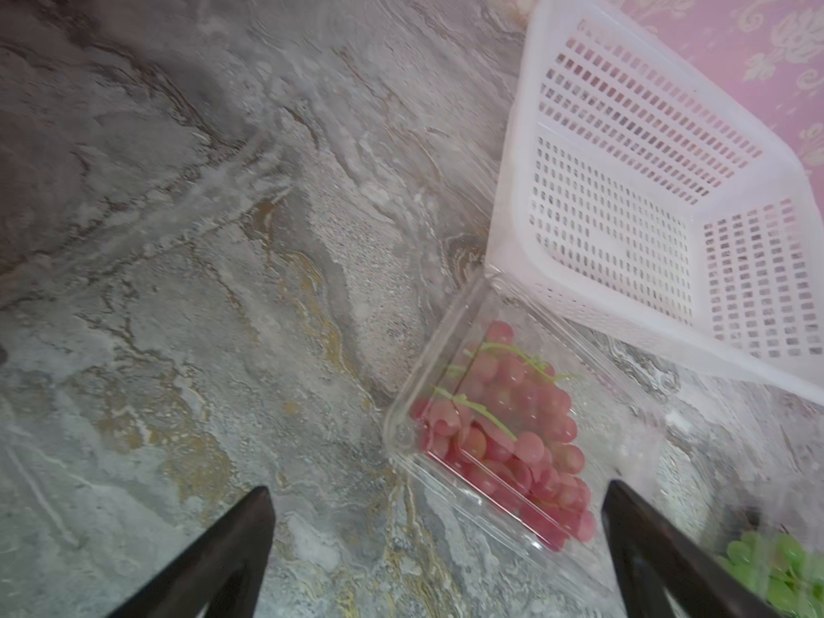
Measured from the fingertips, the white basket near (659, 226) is 42.4 centimeters away.
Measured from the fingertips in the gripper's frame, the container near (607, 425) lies 15.0 centimeters to the right, 14.5 centimeters down and 16.9 centimeters forward.
